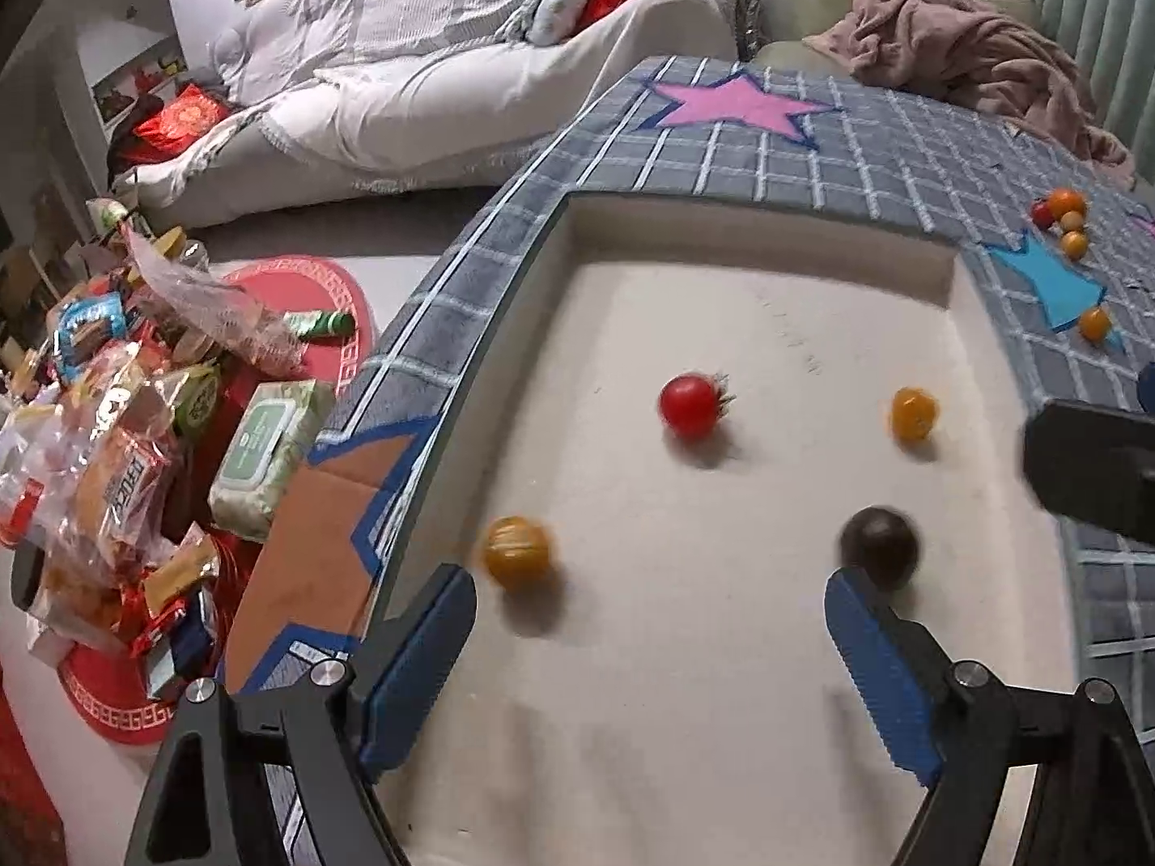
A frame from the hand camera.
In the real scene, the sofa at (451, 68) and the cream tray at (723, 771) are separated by 129.5 cm, point to point.
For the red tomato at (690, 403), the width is 2.3 cm.
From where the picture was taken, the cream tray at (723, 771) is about 11.8 cm away.
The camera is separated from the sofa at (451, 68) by 86.0 cm.
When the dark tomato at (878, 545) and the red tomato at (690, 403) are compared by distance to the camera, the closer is the dark tomato.
